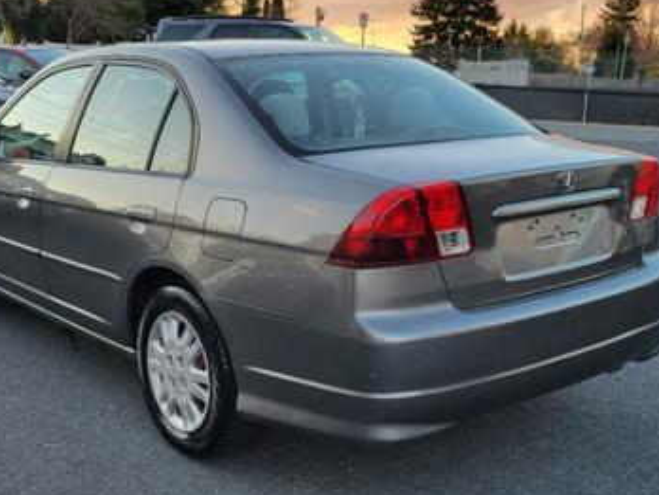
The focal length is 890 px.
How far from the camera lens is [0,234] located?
175 inches

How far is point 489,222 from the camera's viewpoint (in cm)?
277

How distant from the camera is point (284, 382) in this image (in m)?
2.87

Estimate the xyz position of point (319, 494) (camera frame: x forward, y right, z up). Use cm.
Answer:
(311, -4, -86)

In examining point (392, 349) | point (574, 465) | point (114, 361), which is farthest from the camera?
point (114, 361)

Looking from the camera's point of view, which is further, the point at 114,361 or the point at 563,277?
the point at 114,361

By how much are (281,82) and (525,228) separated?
114cm

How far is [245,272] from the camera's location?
2908 mm

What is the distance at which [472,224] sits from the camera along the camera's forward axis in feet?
9.00

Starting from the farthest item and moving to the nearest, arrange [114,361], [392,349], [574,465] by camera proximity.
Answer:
[114,361] → [574,465] → [392,349]

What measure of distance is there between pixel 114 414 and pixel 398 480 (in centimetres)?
132

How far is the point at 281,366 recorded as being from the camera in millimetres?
2869

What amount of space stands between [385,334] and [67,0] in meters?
54.7

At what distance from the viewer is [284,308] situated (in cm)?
280

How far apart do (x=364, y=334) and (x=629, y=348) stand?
44.4 inches

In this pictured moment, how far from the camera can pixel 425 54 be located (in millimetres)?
64541

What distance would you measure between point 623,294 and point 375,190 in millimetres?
1041

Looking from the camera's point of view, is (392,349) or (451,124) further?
(451,124)

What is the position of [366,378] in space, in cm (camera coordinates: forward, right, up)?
(266, 11, -39)

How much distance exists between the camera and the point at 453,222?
2.71 meters

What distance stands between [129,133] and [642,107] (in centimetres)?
1761

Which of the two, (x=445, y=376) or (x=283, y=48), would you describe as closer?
(x=445, y=376)

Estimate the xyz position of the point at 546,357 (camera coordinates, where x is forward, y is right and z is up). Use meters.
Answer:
(2.90, 0.70, -0.36)
